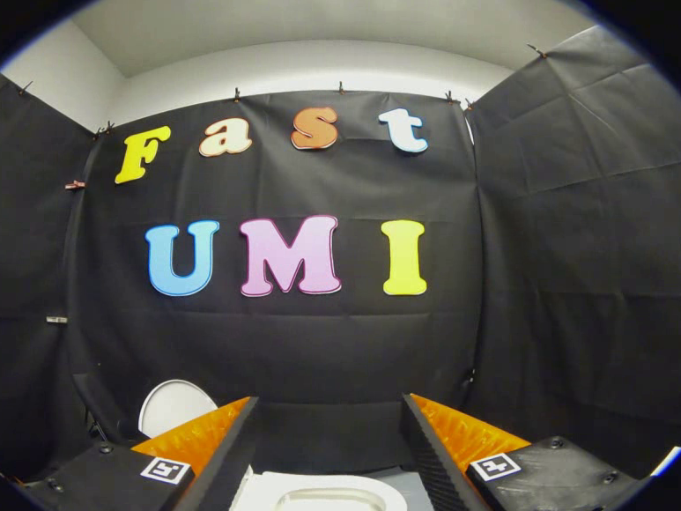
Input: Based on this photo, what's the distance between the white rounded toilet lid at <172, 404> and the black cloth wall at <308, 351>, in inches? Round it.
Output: 22 in.
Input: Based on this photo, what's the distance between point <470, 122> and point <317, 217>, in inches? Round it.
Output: 36 in.
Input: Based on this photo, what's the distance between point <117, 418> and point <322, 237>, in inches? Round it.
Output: 53 in.
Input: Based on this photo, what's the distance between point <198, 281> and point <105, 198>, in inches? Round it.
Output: 29 in.
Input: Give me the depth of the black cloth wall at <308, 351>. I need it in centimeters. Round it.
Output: 94 cm.
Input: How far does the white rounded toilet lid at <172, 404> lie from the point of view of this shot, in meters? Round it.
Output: 0.44 m.
